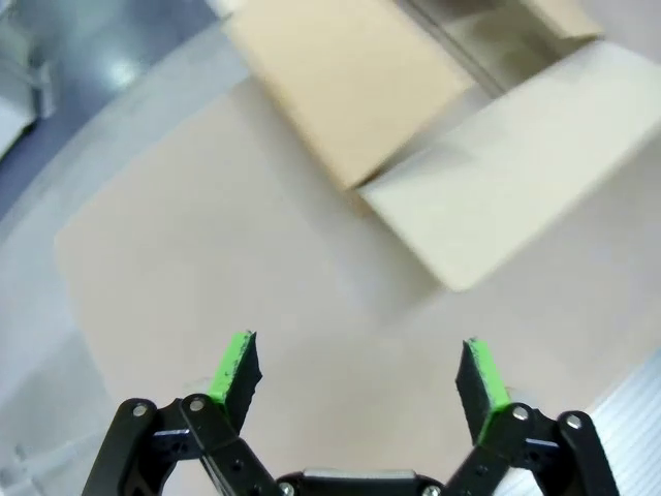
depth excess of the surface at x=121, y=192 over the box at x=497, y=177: 191 millimetres
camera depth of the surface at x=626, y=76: 246 millimetres
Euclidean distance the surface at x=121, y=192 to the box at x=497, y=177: 447 millimetres
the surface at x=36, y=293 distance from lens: 1425 millimetres
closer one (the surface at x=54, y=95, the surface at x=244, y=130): The surface at x=244, y=130
